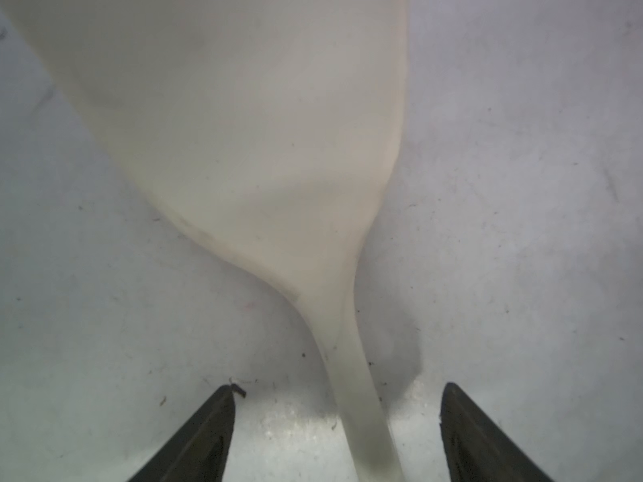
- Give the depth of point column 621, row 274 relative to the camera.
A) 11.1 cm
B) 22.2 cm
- A
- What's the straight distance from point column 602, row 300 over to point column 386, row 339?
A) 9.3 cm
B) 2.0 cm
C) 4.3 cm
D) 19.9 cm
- A
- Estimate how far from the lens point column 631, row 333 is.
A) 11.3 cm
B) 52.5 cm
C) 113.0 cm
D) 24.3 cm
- A
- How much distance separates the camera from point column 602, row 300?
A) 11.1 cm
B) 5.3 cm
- A
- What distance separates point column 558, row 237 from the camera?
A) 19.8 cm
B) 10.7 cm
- B
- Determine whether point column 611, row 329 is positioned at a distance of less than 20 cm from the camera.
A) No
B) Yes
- B
